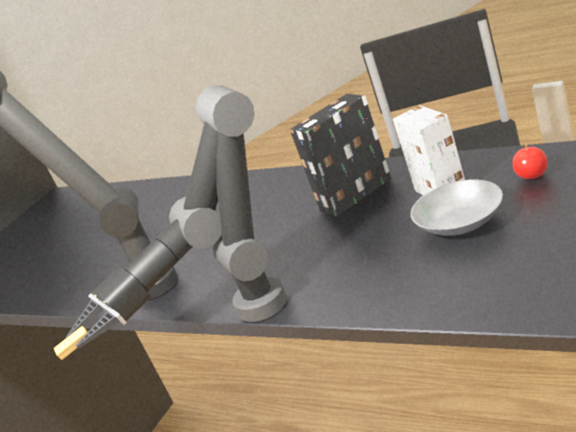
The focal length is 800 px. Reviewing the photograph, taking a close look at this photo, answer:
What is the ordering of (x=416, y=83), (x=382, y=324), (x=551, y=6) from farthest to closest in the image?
(x=551, y=6), (x=416, y=83), (x=382, y=324)

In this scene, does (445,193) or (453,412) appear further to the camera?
(453,412)

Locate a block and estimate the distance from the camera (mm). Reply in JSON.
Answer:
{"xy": [70, 343], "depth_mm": 1280}

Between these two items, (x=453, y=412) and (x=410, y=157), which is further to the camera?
(x=453, y=412)

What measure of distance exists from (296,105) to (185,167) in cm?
80.6

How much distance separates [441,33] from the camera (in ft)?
8.559

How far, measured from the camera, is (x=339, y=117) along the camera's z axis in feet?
5.176

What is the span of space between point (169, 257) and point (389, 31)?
4.043m

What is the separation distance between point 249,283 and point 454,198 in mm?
423

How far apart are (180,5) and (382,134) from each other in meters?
1.279

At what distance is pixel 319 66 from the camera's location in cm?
484.9

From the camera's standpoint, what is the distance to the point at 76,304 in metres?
1.683

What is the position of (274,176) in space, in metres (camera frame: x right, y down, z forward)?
(-0.033, -0.093, 1.903)

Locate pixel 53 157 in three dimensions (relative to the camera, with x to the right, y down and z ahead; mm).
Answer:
(-426, -107, 1457)

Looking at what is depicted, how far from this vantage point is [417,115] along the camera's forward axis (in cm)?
151.0

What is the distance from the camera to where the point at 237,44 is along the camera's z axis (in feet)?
14.779

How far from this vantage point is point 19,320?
1745 mm

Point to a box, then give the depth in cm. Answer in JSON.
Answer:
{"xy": [341, 154], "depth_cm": 159.9}

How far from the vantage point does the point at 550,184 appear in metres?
1.455
